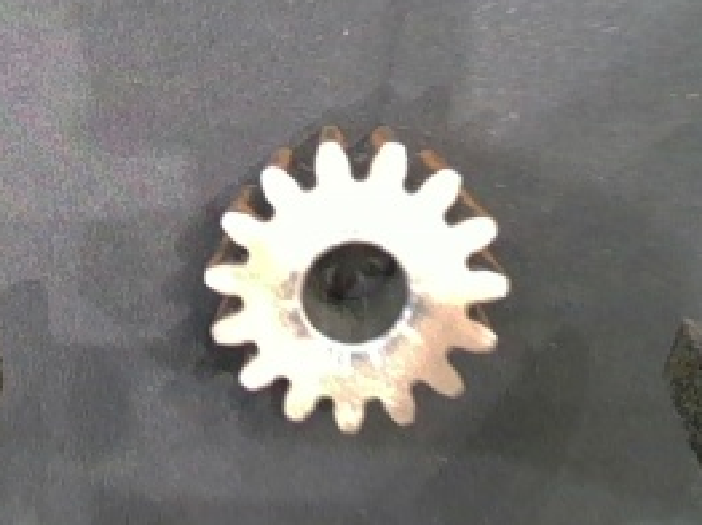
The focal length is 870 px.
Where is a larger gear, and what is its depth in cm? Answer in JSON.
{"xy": [352, 226], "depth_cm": 11.9}
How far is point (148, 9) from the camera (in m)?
0.134
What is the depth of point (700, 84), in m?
0.132
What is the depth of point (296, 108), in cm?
13.8
